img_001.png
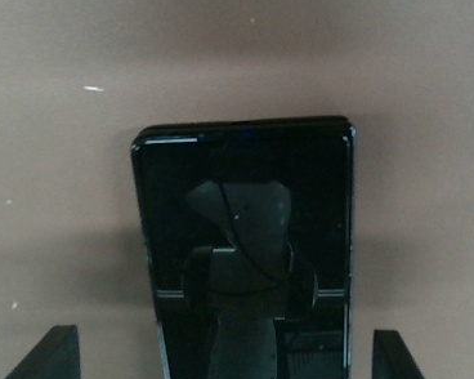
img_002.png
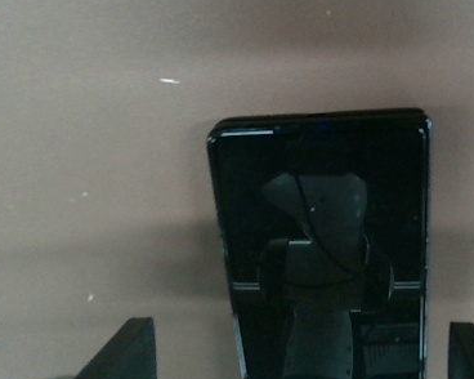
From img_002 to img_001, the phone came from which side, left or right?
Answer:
Right
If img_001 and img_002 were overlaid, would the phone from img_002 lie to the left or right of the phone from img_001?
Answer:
Right
